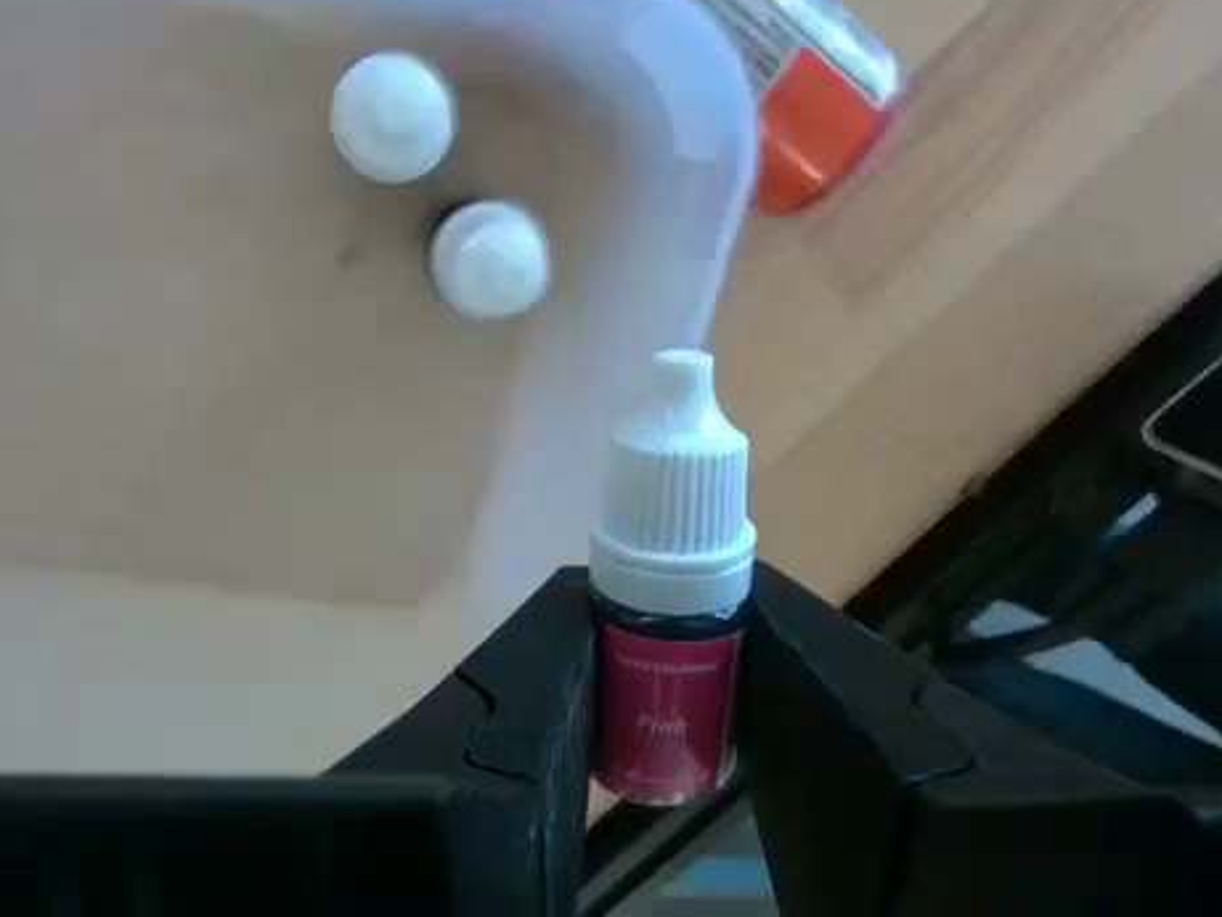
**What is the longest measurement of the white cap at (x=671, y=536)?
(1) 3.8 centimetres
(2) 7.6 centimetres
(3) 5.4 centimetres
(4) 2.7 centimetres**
4

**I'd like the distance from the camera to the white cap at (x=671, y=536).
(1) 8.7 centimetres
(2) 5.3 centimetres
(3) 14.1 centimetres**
1

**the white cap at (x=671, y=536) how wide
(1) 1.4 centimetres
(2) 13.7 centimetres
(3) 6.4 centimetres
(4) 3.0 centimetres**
1

